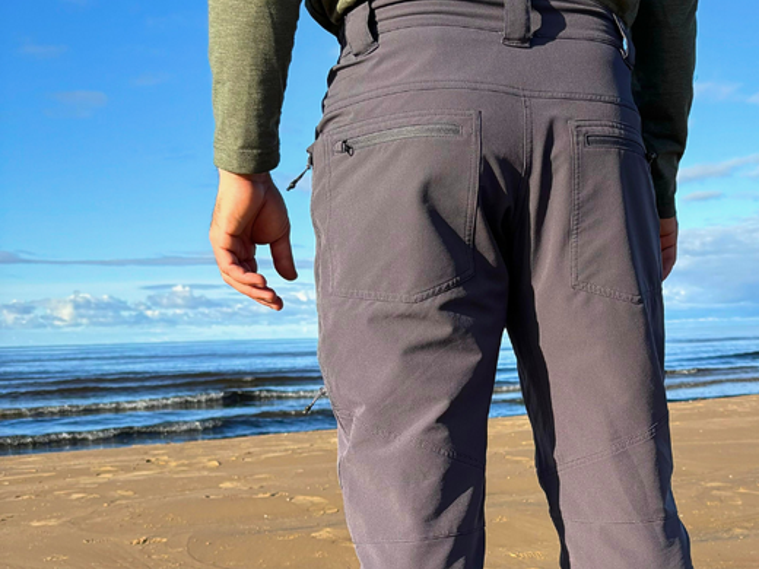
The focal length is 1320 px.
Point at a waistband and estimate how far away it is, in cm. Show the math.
Position in the image: (483, 13)
Endpoints: (349, 10), (623, 22)
Size in pixels = sqrt((623 - 349)^2 + (22 - 10)^2) = 274 px
Actual size: about 29.4 cm
Depth = focal length * actual size / size in pixels = 1320 * 29.4 / 274 = 141.6 cm
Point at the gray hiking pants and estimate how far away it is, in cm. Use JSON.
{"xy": [413, 362], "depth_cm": 140.2}
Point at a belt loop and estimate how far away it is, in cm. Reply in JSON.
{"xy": [517, 12], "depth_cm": 139.5}
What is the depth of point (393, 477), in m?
1.41
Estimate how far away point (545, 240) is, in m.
1.45
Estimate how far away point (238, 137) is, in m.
1.45
